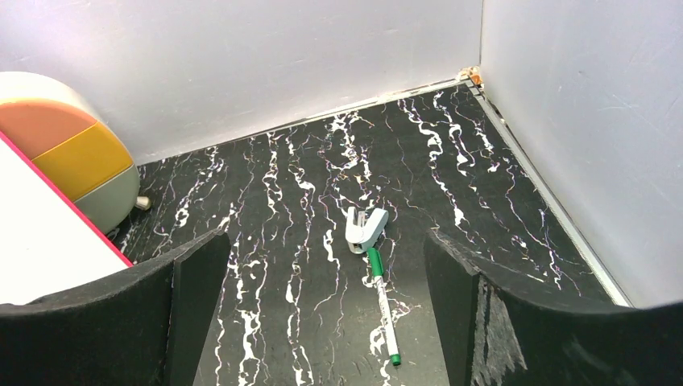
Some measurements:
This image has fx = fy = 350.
<question>How far forward until the jaws are level with the green marker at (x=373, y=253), in millimeters?</question>
<answer>143</answer>
<question>left shift needed to align gripper with the green marker? Reply YES or NO.</question>
<answer>NO</answer>
